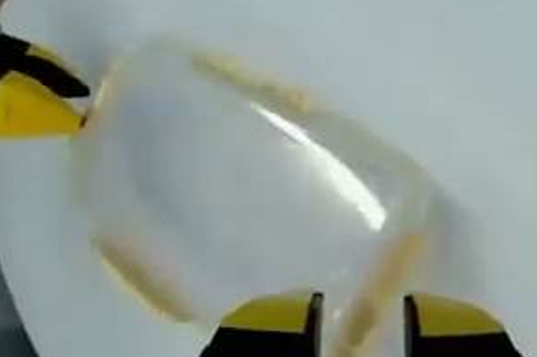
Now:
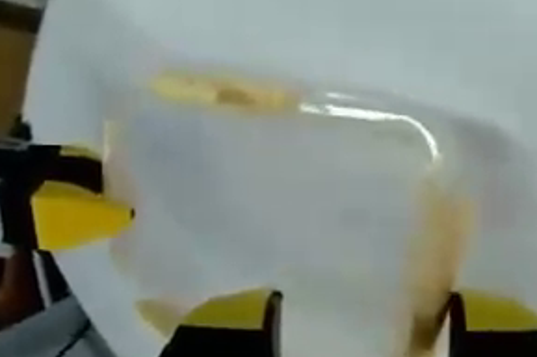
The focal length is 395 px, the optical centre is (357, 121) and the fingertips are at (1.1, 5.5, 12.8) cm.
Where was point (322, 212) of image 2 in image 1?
[287, 208]
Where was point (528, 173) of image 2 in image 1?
[469, 229]
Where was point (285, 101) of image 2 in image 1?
[286, 98]
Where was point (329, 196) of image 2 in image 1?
[299, 196]
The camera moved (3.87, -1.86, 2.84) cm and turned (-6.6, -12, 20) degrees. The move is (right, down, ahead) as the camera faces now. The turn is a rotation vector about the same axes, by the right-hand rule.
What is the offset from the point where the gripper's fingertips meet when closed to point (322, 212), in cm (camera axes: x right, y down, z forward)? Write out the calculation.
Match in image 1: (287, 208)
Lens distortion: small
With the camera's turn undone = (287, 208) rotated by (6.6, 12, -20) degrees = (395, 165)
Disparity in x = 395 - 322 = 73 px
Pixels from centre = 395 - 357 = 38 px
Depth = (focal length * move right - pixels from centre * move ahead) / disparity = (395 * 3.87 - 38 * 2.84) / 73 = (1528.65 - 107.92) / 73 = 1420.73 / 73 = 19.5 cm
Right of the camera = (x - centre x) * depth / focal length = (322 - 357) * 19.5 / 395 = -1.7 cm
Down from the camera = (y - centre y) * depth / focal length = (212 - 121) * 19.5 / 395 = 4.5 cm
From the fingertips = (right, down, depth) - fingertips = (-1.7, 4.5, 19.5) - (1.1, 5.5, 12.8) = (-2.8, -1.0, 6.7) cm
Is that point where the fingertips would close? no
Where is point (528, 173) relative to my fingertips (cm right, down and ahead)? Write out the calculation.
Match in image 1: (469, 229)
Lens distortion: large, but it mostly cancels out here
With the camera's turn undone = (469, 229) rotated by (6.6, 12, -20) degrees = (586, 127)
Disparity in x = 586 - 528 = 58 px
Pixels from centre = 586 - 357 = 229 px
Depth = (focal length * move right - pixels from centre * move ahead) / disparity = (395 * 3.87 - 229 * 2.84) / 58 = (1528.65 - 650.36) / 58 = 878.29 / 58 = 15.1 cm
Right of the camera ~ 7.1 cm
Down from the camera ~ 2.2 cm
From the fingertips = (right, down, depth) - fingertips = (7.1, 2.2, 15.1) - (1.1, 5.5, 12.8) = (6.0, -3.3, 2.3) cm
Is that point where the fingertips would close? no
